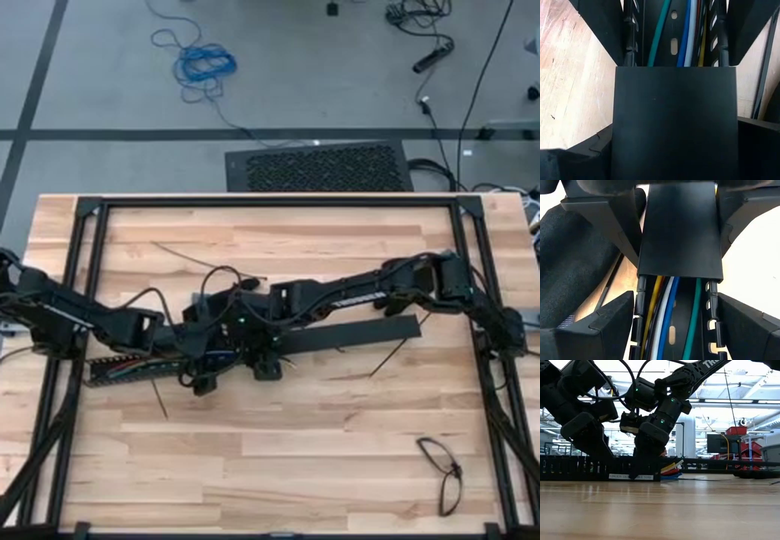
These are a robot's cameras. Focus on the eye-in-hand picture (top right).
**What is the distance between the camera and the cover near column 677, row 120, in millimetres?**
64

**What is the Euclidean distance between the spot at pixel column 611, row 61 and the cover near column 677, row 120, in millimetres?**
83

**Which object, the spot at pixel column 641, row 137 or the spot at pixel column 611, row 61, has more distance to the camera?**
spot at pixel column 611, row 61

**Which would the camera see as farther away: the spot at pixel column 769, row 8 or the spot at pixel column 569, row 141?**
spot at pixel column 569, row 141

